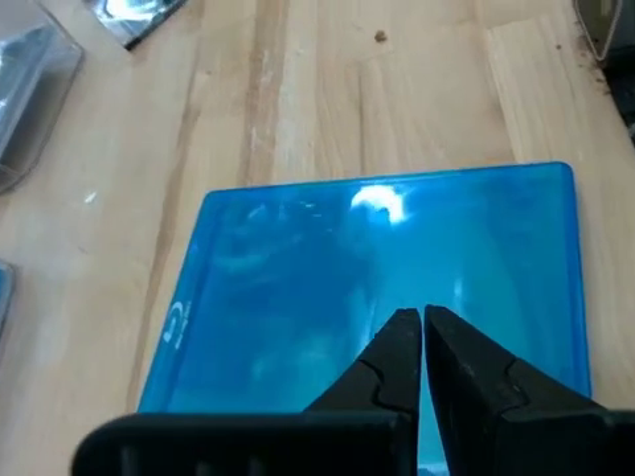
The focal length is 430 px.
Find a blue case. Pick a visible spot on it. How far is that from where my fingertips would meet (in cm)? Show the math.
Where the fingertips would meet: pixel (417, 318), depth ≈ 11.0 cm
Blue case: pixel (316, 255), depth ≈ 18.2 cm
Ahead = object depth - fingertip depth = 18.2 - 11.0 = 7.2 cm
Right of the fingertips ≈ -3.6 cm
Down from the fingertips ≈ -1.4 cm
Total distance = √(ahead² + right² + down²) = √(7.2² + (-3.6)² + (-1.4)²) = 8.2 cm
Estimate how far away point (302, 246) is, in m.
0.187
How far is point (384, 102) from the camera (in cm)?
21.8
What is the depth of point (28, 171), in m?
0.299
